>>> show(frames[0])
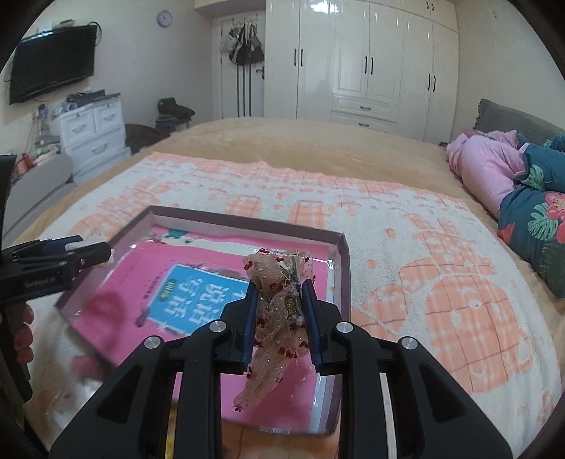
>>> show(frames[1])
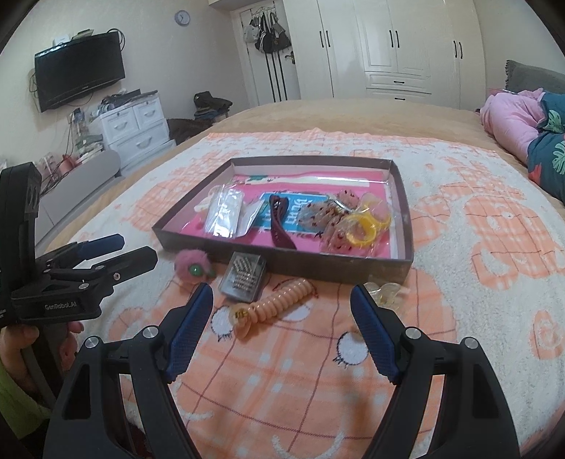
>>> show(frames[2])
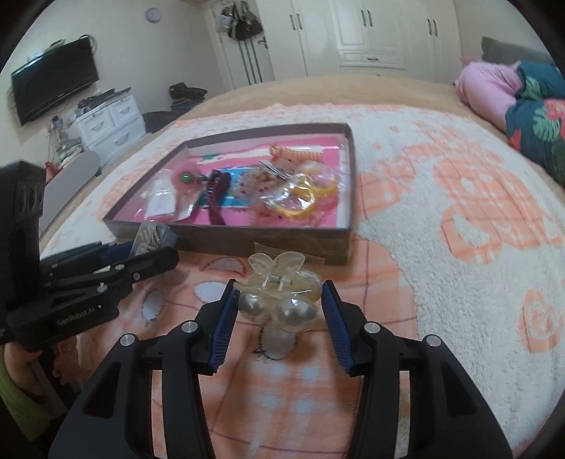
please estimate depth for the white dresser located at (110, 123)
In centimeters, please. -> 102.7 cm
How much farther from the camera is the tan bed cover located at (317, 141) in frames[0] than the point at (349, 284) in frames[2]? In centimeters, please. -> 68.8 cm
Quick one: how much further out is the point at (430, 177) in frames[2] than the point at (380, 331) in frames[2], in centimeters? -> 14.1 cm
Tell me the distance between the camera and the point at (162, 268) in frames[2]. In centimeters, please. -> 14.2 cm
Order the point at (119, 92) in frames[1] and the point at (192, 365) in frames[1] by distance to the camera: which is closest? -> the point at (192, 365) in frames[1]
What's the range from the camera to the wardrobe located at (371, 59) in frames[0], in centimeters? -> 168.6 cm
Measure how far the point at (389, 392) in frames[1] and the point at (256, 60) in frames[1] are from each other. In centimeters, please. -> 367.1 cm
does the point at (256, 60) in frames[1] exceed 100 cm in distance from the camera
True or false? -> true
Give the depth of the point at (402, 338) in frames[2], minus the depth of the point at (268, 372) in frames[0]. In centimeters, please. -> -3.6 cm
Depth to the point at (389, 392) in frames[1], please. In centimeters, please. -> 11.0 cm
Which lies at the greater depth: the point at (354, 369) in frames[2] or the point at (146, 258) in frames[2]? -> the point at (146, 258) in frames[2]
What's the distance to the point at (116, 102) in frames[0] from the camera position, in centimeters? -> 101.1 cm
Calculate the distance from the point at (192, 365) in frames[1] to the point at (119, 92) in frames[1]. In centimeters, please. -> 187.8 cm
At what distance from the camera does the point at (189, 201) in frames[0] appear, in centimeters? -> 38.7 cm
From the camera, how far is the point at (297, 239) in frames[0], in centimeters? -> 28.1 cm
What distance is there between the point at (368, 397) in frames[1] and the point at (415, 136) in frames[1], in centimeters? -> 63.5 cm
